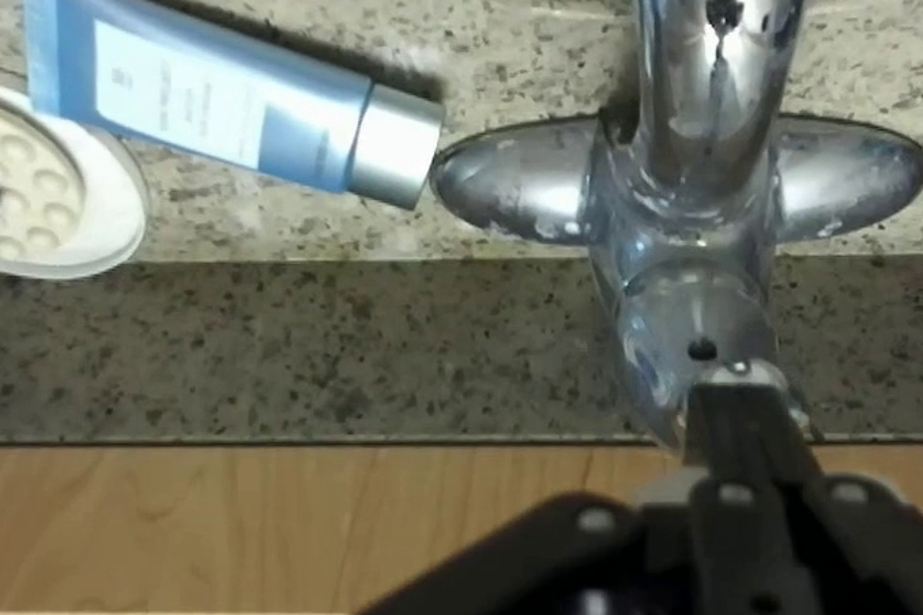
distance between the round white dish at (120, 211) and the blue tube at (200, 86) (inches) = 3.1
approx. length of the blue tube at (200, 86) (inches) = 4.7
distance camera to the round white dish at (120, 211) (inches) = 13.4
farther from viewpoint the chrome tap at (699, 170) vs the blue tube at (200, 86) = blue tube
